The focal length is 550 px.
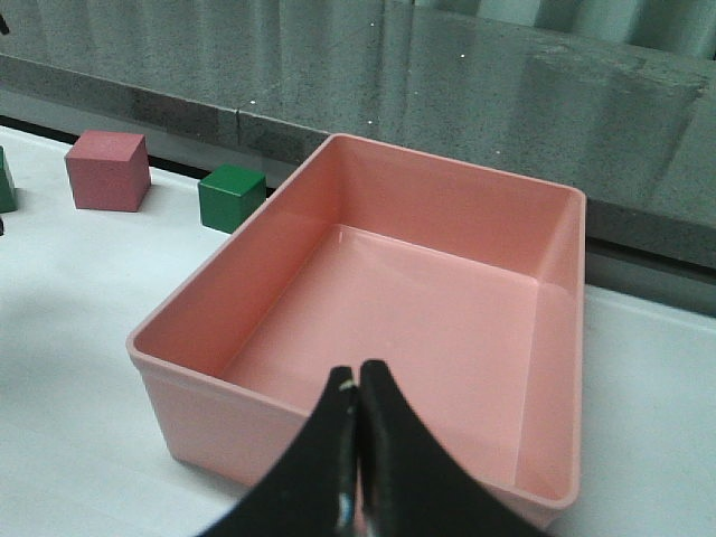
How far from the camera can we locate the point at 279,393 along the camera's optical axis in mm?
401

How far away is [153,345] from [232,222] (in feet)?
0.813

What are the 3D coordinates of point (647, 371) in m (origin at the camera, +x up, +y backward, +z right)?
(-0.097, -0.462, 0.243)

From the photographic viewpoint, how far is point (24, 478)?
0.338 metres

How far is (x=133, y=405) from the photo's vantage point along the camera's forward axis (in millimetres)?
386

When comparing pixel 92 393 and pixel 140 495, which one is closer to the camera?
pixel 140 495

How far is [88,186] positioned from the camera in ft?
1.816

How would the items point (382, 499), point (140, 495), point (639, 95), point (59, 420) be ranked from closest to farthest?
point (382, 499)
point (140, 495)
point (59, 420)
point (639, 95)

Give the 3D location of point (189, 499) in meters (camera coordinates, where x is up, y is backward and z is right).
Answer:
(-0.148, -0.337, -0.100)

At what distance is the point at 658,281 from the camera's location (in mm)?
527

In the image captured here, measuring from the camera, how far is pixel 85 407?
0.381 metres

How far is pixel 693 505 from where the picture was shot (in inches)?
14.49

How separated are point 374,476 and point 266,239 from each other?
359 millimetres

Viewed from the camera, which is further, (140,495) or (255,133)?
(255,133)

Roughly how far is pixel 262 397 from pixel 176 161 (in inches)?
16.97

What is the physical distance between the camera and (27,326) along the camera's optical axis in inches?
17.13

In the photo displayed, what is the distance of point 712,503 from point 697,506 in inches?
0.47

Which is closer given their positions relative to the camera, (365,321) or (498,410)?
(498,410)

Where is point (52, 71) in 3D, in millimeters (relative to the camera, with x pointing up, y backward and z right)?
(205, -616, -336)

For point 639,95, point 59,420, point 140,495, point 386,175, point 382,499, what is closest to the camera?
point 382,499

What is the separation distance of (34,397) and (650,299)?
535mm

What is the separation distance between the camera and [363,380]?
0.337ft

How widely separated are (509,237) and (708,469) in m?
0.240
